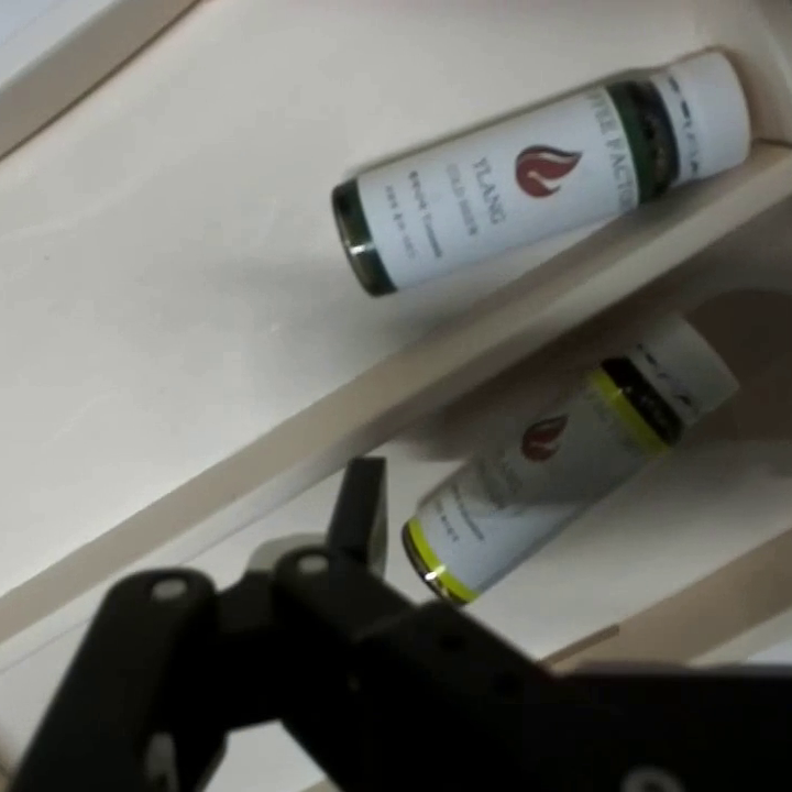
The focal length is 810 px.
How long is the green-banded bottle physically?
My estimate is 7.7 cm.

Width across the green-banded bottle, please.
Best guess: 2.3 cm.

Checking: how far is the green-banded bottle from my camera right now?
Approximately 14.4 cm.

